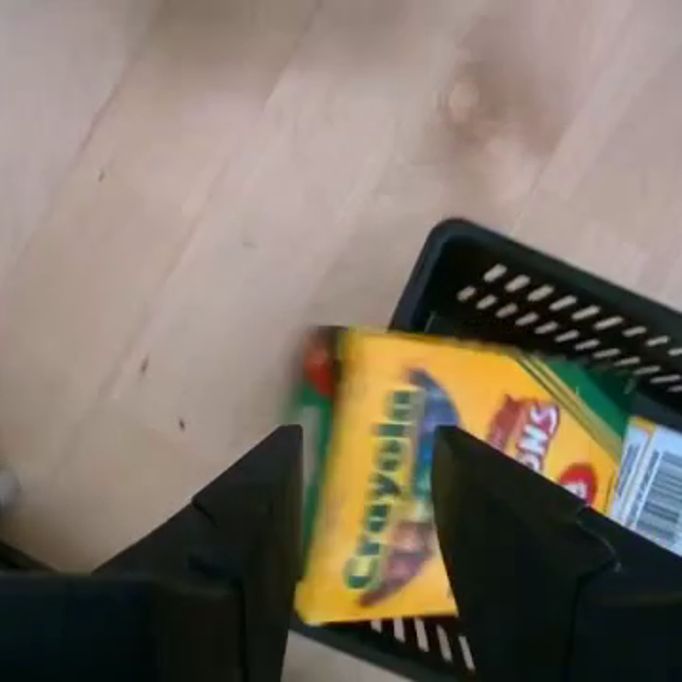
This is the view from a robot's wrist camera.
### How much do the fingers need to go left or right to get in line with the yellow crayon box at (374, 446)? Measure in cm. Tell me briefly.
Best guess: 0.7 cm right.

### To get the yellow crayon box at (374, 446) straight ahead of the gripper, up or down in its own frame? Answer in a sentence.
Shift down.

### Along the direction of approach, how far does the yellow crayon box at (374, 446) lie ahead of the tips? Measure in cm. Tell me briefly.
4.6 cm in the pointing direction.

